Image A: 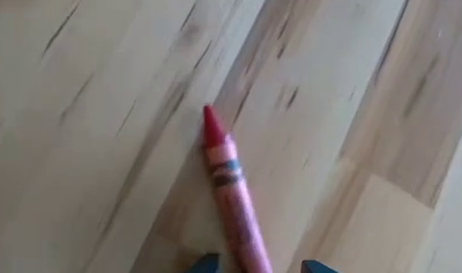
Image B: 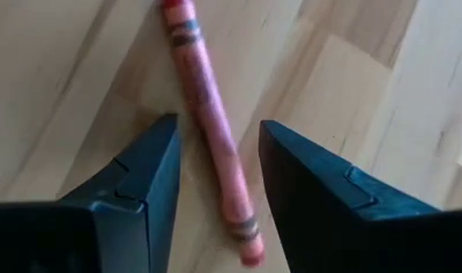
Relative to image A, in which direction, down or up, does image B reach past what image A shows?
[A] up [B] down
B
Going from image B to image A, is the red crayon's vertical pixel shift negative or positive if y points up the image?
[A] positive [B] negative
B
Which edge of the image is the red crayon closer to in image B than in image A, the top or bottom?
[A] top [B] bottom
A
